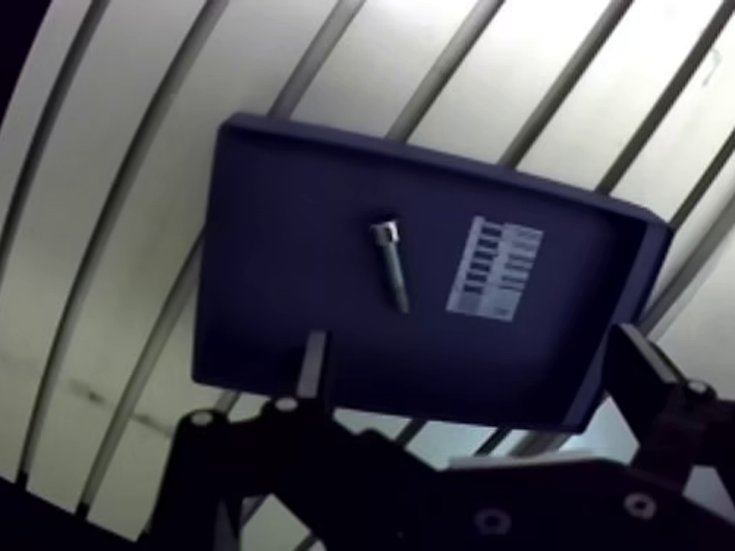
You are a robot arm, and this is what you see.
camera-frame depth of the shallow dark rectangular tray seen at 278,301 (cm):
27.0
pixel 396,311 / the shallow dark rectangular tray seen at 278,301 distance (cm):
5.8
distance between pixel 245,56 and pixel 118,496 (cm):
29.1
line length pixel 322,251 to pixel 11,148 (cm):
16.7
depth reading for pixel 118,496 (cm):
33.4
